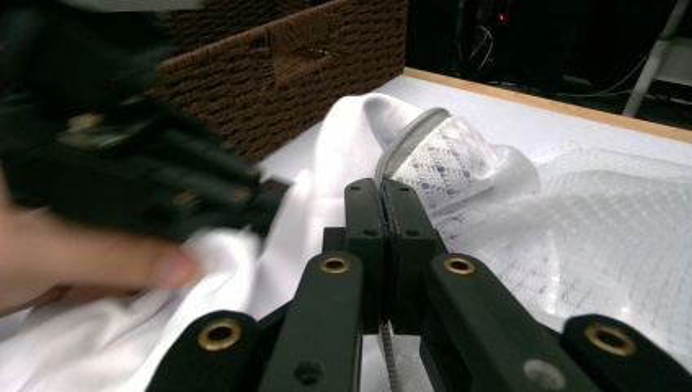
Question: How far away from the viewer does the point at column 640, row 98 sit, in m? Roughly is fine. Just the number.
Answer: 1.34

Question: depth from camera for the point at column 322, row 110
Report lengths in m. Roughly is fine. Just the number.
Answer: 0.41

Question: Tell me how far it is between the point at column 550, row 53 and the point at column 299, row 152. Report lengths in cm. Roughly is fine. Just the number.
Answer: 150

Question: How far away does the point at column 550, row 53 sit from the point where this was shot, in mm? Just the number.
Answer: 1446

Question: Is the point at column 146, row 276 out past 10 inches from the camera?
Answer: no

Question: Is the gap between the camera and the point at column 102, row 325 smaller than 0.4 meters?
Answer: yes

